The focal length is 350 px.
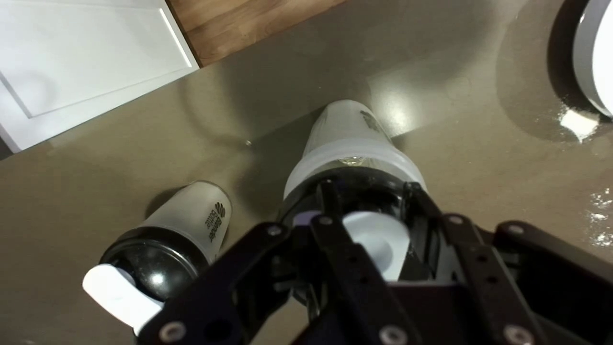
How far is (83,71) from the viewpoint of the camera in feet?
2.149

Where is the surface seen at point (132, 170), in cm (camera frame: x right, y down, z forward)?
(-21.1, -0.4, 42.0)

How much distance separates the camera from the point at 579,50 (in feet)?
0.989

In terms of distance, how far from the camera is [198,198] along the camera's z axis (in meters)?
0.377

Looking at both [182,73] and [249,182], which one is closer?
[249,182]

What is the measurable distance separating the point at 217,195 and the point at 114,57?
56.0 cm

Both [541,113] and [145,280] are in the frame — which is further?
[541,113]

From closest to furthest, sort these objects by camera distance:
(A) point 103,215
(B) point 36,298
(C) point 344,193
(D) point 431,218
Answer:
(D) point 431,218 → (C) point 344,193 → (A) point 103,215 → (B) point 36,298

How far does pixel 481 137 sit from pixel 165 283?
34.3cm

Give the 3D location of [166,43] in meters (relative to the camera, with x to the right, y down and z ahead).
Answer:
(-0.423, -0.385, 1.045)

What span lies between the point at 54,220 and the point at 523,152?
1.890 feet

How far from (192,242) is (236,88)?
16.6cm

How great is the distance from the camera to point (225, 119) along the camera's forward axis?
38.8 cm

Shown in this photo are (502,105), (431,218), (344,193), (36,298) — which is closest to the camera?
(431,218)

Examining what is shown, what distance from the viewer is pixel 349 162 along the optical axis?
201 mm

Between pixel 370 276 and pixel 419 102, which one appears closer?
pixel 370 276

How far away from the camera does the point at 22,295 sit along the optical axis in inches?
20.29

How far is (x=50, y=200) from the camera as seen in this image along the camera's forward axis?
0.444 meters

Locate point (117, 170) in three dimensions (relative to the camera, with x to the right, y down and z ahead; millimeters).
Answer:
(-229, -3, 421)

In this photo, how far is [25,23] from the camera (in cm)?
56.8

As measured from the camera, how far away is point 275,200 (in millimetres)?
425

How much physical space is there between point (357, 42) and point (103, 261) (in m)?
0.301

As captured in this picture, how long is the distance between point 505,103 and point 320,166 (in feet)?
0.866
